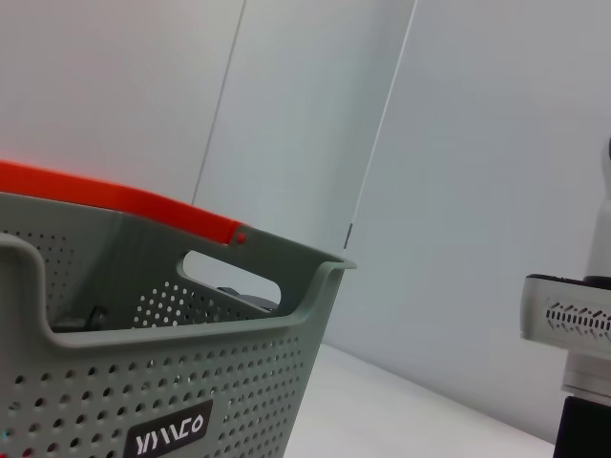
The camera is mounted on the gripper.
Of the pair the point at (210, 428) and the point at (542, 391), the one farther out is the point at (542, 391).
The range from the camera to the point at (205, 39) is 58.7 cm.
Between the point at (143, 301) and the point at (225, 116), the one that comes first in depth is the point at (143, 301).
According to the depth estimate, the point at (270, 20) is 65.9 cm from the camera.
